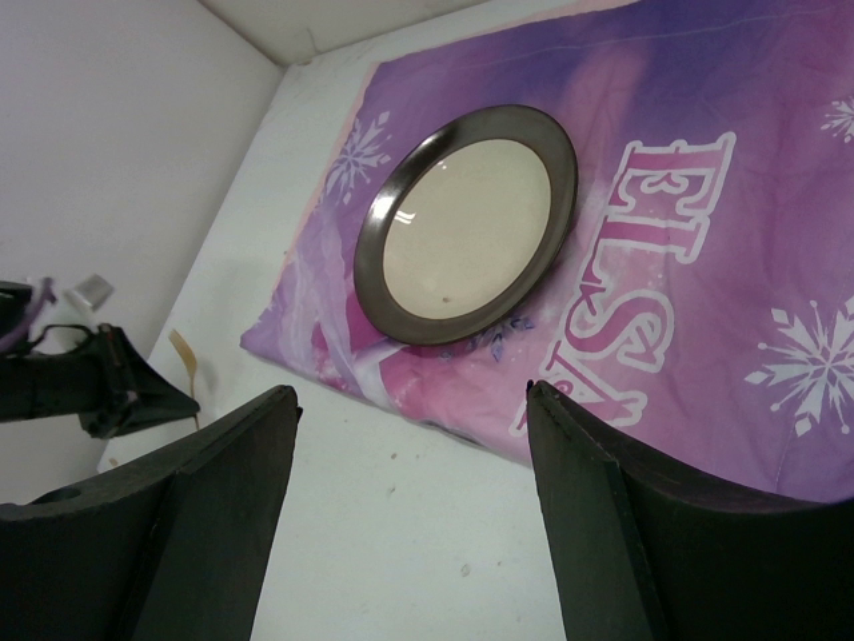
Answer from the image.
> How far in the gripper's pointing direction does the purple snowflake-printed cloth placemat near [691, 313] lie beyond the fingertips, in inches? Just the number.
4.9
> Work out how far left or right the purple snowflake-printed cloth placemat is from the claw. (Unit: inches)
right by 6.4
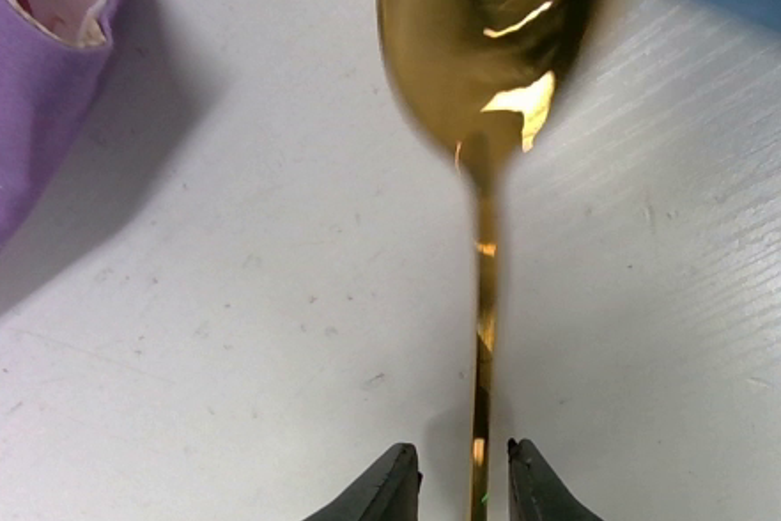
> How far in the gripper's pointing direction does the purple cloth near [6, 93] lie beyond the fingertips, in inches? Just the number.
0.9
> Work out how far left or right the purple cloth is from the claw. (Unit: inches)
left by 2.8
